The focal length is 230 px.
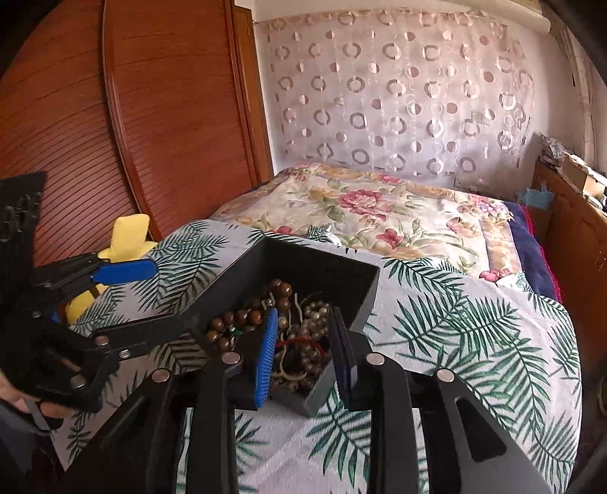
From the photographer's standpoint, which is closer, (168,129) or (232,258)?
(232,258)

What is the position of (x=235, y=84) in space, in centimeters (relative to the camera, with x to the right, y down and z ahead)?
(-35.6, -90.7, 95.2)

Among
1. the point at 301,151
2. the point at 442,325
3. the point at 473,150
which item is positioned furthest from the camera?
the point at 301,151

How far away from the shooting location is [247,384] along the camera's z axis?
0.066 m

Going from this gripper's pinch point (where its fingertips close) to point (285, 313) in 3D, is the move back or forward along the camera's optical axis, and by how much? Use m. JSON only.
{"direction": "forward", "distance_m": 0.074}

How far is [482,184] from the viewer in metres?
1.433

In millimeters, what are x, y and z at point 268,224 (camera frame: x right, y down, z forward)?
(-132, -126, 895)

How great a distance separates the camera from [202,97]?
829 millimetres

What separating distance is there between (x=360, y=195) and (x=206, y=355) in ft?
3.434

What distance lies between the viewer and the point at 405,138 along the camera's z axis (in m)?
1.586

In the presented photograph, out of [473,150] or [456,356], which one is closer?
[456,356]

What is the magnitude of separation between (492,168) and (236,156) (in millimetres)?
1902

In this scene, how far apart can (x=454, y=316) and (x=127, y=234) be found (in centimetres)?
70.8

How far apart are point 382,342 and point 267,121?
2.333 metres

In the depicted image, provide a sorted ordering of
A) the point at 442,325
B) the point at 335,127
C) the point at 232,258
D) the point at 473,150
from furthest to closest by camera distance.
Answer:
the point at 335,127, the point at 473,150, the point at 232,258, the point at 442,325

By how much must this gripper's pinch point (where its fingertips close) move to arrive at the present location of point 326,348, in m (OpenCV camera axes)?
(0.019, 0.038, 0.051)

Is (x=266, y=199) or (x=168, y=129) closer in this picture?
(x=168, y=129)

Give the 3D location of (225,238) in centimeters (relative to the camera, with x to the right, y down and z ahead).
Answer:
(-12.5, -2.9, 36.8)

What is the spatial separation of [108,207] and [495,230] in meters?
1.564

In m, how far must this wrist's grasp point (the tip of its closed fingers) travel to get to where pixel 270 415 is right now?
0.097

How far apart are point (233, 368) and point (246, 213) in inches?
35.88

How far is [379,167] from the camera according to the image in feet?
6.057

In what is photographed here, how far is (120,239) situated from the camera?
0.483 meters

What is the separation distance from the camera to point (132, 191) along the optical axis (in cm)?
68.7

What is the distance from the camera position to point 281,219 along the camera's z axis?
93.0 centimetres

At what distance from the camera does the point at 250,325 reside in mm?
201

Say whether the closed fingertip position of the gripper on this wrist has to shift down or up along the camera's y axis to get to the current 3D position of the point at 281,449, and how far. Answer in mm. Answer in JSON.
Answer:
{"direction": "down", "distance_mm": 108}
